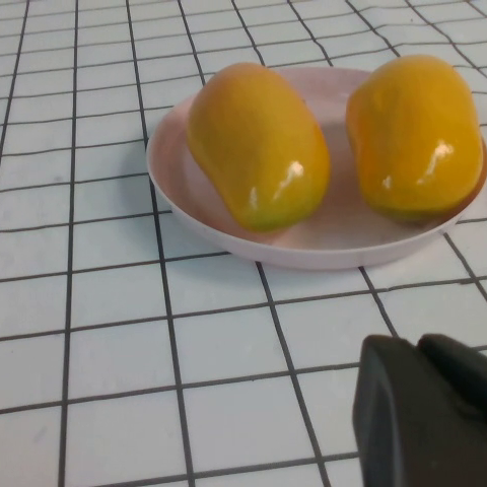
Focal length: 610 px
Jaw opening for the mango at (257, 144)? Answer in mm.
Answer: 61 millimetres
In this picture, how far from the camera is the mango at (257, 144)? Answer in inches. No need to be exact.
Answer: 12 inches
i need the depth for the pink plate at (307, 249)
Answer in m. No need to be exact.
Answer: 0.30 metres
